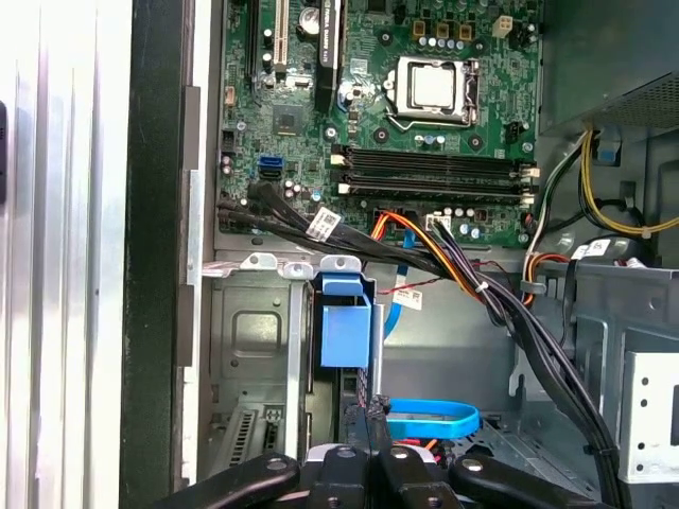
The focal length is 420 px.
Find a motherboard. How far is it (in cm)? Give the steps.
Location: (368, 106)
Endpoints: (221, 119), (534, 123)
Span in the image = √((534 − 221)² + (123 − 119)²) = 313 px
Actual span ≈ 24.4 cm
Distance = focal length × actual span ÷ span in the image = 420 × 24.4 ÷ 313 = 32.7 cm
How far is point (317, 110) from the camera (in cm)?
31.5
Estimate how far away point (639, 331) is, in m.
0.227
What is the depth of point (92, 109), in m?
0.317
